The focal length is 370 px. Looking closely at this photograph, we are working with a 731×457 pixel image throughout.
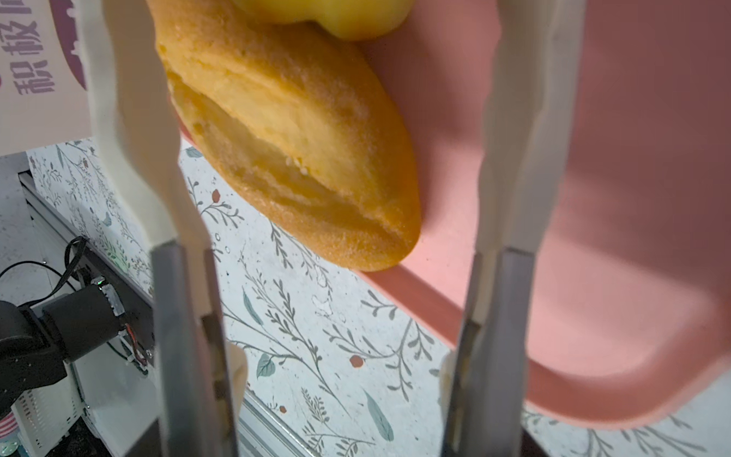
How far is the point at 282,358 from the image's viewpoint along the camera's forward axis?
261mm

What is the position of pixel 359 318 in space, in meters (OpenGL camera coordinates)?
(-0.004, -0.044, -0.203)

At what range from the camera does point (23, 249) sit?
0.575 meters

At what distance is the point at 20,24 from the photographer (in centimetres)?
16.2

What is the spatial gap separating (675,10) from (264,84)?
108 millimetres

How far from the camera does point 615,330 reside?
13.0 cm

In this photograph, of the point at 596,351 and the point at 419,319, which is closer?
the point at 596,351

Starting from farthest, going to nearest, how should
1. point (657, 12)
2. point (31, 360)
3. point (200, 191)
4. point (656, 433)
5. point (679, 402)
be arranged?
point (31, 360), point (200, 191), point (656, 433), point (679, 402), point (657, 12)

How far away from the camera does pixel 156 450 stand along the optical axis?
0.064 meters

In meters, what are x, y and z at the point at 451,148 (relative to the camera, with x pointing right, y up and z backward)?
(0.031, 0.029, -0.136)

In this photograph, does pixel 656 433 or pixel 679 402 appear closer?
pixel 679 402

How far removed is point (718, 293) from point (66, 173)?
535 millimetres

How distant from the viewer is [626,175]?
111 mm

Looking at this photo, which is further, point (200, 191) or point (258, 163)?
point (200, 191)

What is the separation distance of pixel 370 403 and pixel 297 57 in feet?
0.606

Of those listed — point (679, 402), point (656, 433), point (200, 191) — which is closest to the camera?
point (679, 402)

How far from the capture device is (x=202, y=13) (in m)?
0.094

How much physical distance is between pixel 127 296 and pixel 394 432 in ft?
1.075

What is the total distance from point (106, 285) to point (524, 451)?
1.478 ft

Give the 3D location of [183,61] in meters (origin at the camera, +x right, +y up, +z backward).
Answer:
(-0.055, 0.048, -0.102)

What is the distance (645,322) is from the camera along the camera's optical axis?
0.125m

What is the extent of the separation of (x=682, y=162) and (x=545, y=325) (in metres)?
0.066

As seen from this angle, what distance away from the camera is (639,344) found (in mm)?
128
